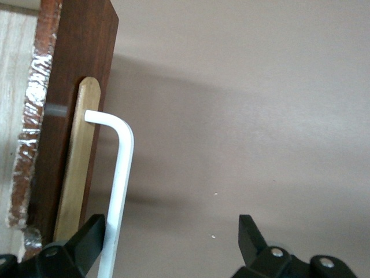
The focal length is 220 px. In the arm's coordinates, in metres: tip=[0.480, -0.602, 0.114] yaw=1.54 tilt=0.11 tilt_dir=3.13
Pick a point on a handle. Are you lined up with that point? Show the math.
Handle: at (119, 191)
Spot straight below the gripper: (179, 191)
Gap right in the image ≈ -0.031 m
Gap up in the image ≈ 0.031 m
Image right, in the arm's axes = (cos(yaw), sin(yaw)) = (cos(1.54), sin(1.54)) = (0.031, 1.000)
Image up, in the arm's axes = (-sin(yaw), cos(yaw)) = (-1.000, 0.031)
Move = gap right × image right + gap up × image up = -0.031 × (0.031, 1.000) + 0.031 × (-1.000, 0.031) = (-0.032, -0.030) m
Target = tip + move = (0.480, -0.602) + (-0.032, -0.030) = (0.448, -0.632) m
Distance to move = √((-0.032)² + (-0.030)²) = 0.044 m
Lined up (within 0.02 m)? 0.044 ≥ 0.02, so no
